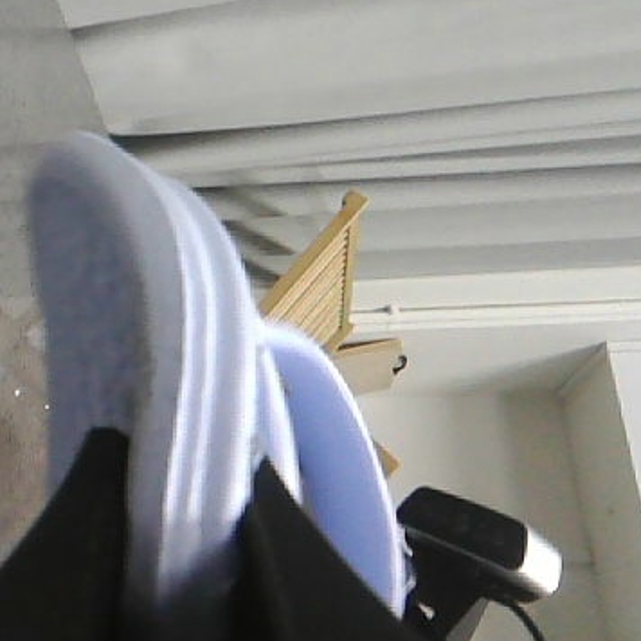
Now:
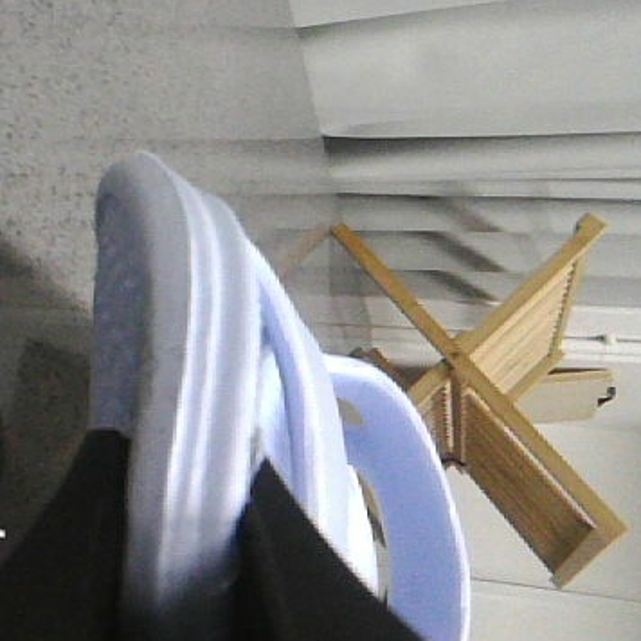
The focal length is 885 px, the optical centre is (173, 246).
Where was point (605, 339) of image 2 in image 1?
[389, 310]
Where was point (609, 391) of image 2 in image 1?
[401, 360]
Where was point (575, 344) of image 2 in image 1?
[363, 318]
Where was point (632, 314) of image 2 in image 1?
[408, 285]
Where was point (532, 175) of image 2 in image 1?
[303, 160]
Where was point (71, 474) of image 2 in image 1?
on the gripper
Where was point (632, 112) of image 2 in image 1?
[376, 96]
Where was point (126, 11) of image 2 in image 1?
out of view
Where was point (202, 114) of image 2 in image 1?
out of view
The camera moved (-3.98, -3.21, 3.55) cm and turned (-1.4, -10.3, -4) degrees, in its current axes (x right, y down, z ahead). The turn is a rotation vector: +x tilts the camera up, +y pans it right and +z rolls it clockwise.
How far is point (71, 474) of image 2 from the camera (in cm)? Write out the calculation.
In image 1: it moves with the camera, so can't triangulate
Estimated depth ≈ 9.9 cm
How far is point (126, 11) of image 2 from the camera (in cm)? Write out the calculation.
In image 1: out of view, so can't triangulate
Estimated depth ≈ 37.2 cm
